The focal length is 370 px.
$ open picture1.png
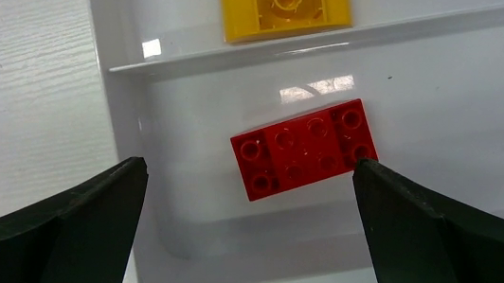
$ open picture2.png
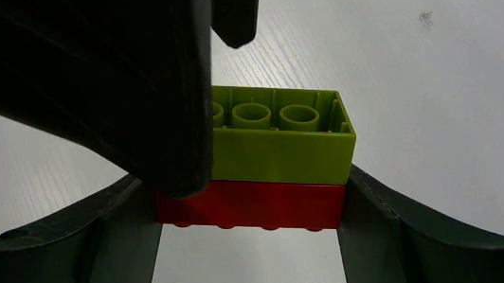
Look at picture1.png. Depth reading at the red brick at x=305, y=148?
~6.8 in.
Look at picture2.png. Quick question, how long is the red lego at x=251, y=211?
~2.4 in.
